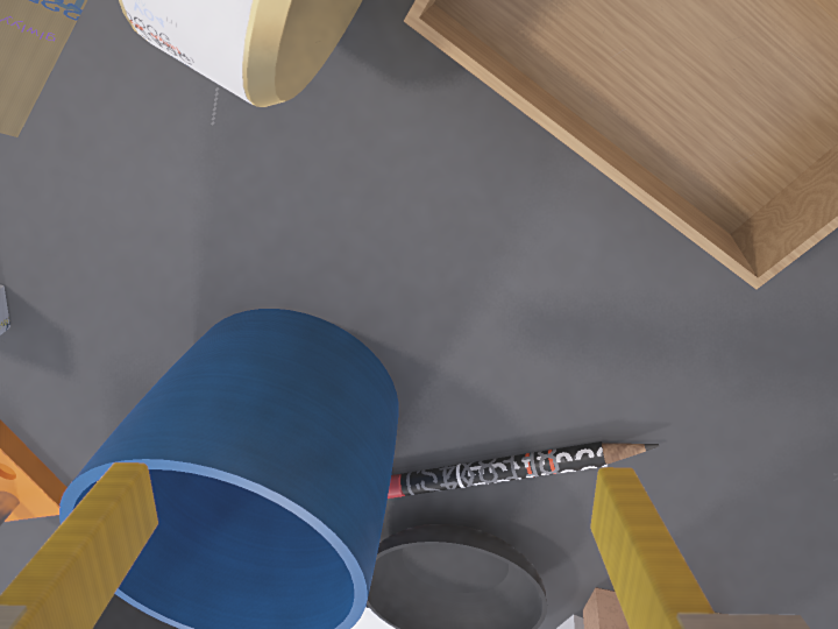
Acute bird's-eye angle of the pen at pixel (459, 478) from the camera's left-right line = 23 degrees
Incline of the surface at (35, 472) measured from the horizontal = 89 degrees
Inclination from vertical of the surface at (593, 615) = 1 degree
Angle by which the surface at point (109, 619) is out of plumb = 12 degrees
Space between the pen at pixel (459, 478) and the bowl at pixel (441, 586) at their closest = 1.8cm
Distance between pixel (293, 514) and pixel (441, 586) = 11.4cm
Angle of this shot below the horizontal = 54 degrees
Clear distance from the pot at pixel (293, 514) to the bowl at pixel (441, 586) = 3.3cm
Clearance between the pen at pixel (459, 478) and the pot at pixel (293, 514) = 1.1cm
